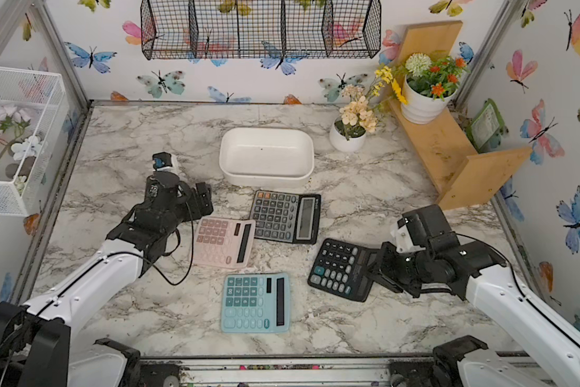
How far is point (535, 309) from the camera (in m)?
0.50
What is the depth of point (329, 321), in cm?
83.3
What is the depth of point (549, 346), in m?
0.46
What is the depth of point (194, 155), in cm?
111.4
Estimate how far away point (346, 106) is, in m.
0.99
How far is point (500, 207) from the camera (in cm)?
104.8
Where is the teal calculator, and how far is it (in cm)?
(251, 303), 83.4 cm
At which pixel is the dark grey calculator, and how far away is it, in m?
(292, 217), 0.963 m
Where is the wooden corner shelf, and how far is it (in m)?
(463, 175), 0.864 m
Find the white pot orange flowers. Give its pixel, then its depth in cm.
(430, 82), 99.9 cm
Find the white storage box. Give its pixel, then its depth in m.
(250, 157), 1.088 m
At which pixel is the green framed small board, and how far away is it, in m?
(486, 126), 1.133 m
